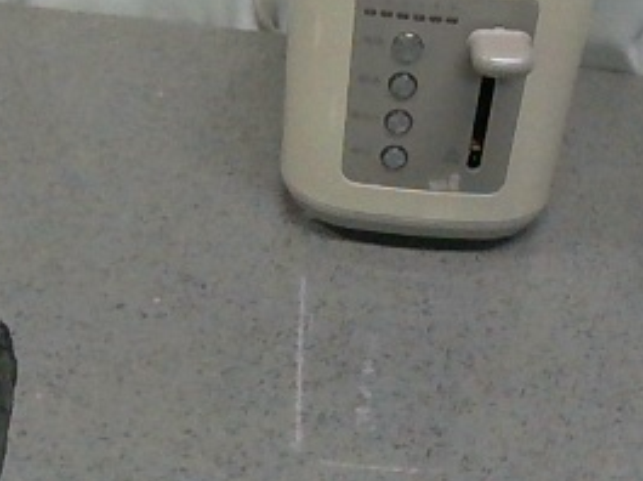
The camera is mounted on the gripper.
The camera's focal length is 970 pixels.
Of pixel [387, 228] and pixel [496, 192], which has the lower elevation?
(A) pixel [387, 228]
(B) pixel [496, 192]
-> (A) pixel [387, 228]
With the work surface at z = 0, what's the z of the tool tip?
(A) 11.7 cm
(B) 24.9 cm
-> (B) 24.9 cm
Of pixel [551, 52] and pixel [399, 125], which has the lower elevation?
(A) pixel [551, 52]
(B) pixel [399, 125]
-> (B) pixel [399, 125]
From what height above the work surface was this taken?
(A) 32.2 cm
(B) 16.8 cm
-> (A) 32.2 cm
